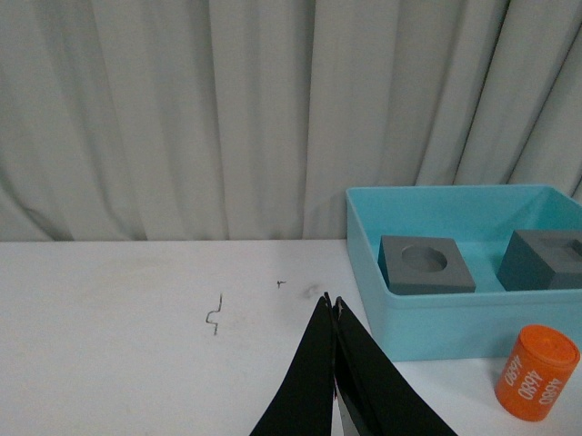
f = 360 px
Measured from the camera, the square-recess cube at 542,259 is 41 cm away.
Looking through the camera, the cylinder is about 30 cm away.
Judging from the image, the cylinder is about 9 cm long.
